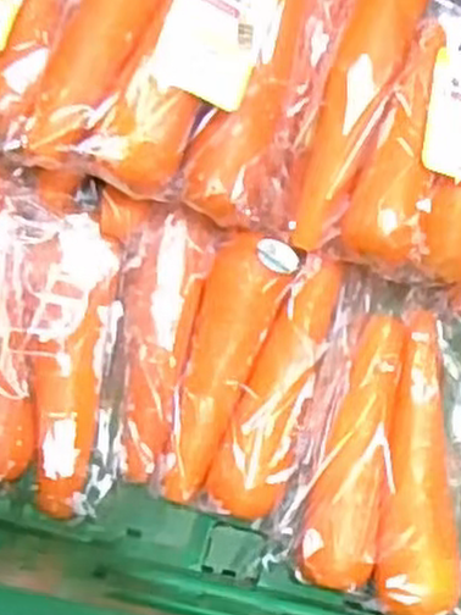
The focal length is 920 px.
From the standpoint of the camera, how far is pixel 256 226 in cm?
53.1

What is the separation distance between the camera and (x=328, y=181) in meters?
0.518

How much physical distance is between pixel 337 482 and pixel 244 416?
67mm

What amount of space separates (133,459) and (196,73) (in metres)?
0.220

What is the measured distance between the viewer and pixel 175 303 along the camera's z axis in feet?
1.782

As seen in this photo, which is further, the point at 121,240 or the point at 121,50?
the point at 121,240

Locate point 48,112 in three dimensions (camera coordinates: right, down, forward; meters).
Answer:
(-0.092, -0.098, 0.485)

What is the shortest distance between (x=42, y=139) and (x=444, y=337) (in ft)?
0.882

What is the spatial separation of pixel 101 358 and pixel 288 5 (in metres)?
0.224

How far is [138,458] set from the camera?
0.540m

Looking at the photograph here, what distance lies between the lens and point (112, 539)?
1.809 feet

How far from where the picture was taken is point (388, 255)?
50.9 cm

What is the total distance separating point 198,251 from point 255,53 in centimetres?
11.6

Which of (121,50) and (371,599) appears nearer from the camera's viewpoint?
(121,50)

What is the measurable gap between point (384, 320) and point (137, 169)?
0.176 meters

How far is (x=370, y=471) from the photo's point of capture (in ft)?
1.706

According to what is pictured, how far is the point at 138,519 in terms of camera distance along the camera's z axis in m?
0.555

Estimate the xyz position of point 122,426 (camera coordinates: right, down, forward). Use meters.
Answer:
(-0.063, 0.071, 0.545)

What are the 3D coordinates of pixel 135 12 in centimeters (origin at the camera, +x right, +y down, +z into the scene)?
(-4.8, -15.2, 49.2)

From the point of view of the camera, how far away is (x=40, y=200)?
1.731 feet
